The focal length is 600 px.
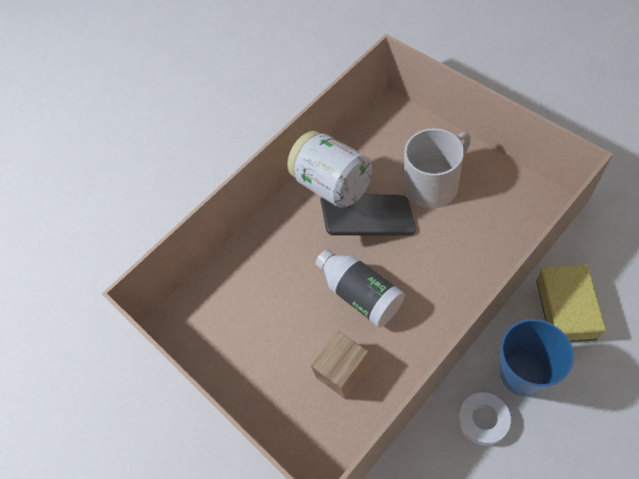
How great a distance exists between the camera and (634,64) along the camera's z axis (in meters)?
1.039

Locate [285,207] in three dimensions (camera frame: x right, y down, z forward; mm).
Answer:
(-56, -53, 977)

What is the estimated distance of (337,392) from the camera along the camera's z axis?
80.8cm

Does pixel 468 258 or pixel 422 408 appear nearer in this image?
pixel 422 408

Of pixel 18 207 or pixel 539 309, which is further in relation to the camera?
pixel 18 207

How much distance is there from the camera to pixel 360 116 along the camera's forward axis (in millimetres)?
1050

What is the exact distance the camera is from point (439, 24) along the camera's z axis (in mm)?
1140

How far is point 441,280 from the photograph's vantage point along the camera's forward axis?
0.883m

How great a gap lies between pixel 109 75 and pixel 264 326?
63.5cm

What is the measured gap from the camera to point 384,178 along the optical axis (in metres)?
0.982

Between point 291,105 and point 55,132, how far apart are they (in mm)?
447

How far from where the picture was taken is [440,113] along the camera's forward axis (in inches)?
40.11

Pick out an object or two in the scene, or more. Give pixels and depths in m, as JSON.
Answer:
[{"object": "block", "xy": [340, 364], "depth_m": 0.778}, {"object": "sponge", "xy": [571, 301], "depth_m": 0.806}, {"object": "mug", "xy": [433, 159], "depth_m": 0.967}, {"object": "cup", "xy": [534, 356], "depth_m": 0.808}]

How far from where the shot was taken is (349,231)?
0.884 meters

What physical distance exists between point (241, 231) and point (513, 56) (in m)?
0.585

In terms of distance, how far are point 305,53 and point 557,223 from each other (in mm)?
597

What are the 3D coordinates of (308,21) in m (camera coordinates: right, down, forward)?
(-0.023, -0.433, 1.186)

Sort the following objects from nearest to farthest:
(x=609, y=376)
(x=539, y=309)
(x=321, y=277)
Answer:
(x=609, y=376) → (x=539, y=309) → (x=321, y=277)
